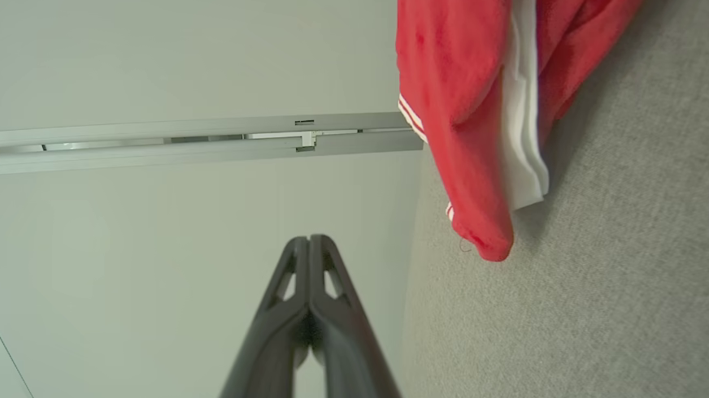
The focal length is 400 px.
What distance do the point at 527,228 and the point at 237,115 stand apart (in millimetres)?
475

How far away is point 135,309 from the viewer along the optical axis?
0.72 m

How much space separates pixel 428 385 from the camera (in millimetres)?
394

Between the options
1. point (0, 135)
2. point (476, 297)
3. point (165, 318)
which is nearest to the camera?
point (476, 297)

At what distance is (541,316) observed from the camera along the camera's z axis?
0.743ft

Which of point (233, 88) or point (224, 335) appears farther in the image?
point (224, 335)

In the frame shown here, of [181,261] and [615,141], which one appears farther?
[181,261]

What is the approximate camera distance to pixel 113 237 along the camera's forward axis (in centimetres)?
64.8

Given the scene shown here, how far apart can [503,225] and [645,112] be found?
0.246 feet

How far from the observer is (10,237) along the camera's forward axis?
0.62 m

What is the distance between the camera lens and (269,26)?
0.56 metres

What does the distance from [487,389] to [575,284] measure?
123 millimetres

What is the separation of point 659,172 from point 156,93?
0.59 meters

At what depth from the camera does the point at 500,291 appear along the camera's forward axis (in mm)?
262

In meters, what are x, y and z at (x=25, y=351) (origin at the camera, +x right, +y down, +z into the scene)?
(-0.679, 0.317, 0.727)

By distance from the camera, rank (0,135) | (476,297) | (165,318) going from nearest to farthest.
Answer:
(476,297)
(0,135)
(165,318)

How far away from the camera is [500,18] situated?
149 mm

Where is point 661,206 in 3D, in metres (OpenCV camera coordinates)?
(0.112, 0.003, 0.161)

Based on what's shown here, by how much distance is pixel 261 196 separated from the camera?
659 millimetres

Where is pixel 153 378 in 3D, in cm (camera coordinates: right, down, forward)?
(-43.1, 38.8, 80.2)

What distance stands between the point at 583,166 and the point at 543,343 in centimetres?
9.6

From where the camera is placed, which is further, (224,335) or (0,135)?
(224,335)

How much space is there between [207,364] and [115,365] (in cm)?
19.8
